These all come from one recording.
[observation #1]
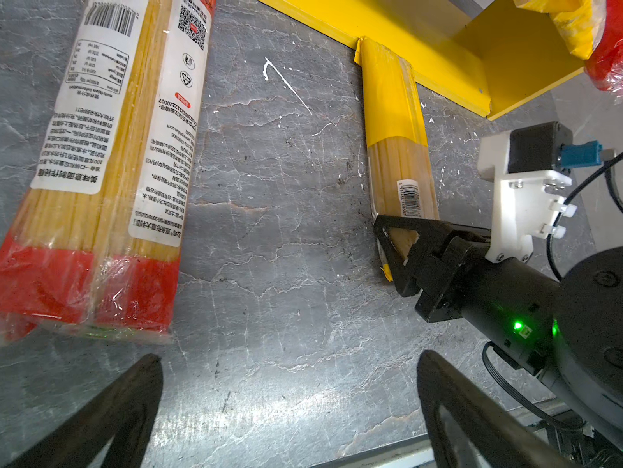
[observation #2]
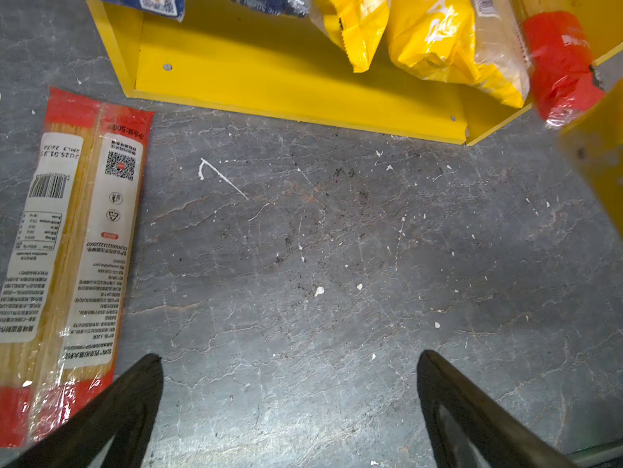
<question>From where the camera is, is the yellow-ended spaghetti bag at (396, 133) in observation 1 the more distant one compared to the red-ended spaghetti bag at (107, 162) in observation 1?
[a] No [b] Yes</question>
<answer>b</answer>
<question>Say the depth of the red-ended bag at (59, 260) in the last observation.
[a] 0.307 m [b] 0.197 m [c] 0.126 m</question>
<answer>b</answer>
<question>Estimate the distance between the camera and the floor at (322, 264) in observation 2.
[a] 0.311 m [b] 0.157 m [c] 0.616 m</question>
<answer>a</answer>
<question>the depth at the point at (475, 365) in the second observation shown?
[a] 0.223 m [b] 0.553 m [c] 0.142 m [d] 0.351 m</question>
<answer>d</answer>
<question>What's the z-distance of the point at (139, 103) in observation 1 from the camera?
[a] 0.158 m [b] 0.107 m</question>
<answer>a</answer>
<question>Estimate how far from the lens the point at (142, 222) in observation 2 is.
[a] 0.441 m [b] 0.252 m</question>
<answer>b</answer>
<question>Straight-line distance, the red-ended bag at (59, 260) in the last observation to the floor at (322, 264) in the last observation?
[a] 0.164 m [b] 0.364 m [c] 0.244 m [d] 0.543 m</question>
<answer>c</answer>
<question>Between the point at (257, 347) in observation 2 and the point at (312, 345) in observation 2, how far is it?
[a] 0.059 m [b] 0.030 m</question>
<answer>a</answer>
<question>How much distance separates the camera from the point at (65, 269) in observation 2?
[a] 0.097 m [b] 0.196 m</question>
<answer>b</answer>
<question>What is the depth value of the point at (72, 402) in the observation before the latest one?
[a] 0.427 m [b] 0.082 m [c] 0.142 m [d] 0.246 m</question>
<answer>c</answer>
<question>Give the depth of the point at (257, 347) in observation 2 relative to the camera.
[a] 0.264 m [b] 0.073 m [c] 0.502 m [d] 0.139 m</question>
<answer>a</answer>
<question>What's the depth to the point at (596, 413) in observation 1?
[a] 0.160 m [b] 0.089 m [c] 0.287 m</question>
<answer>a</answer>
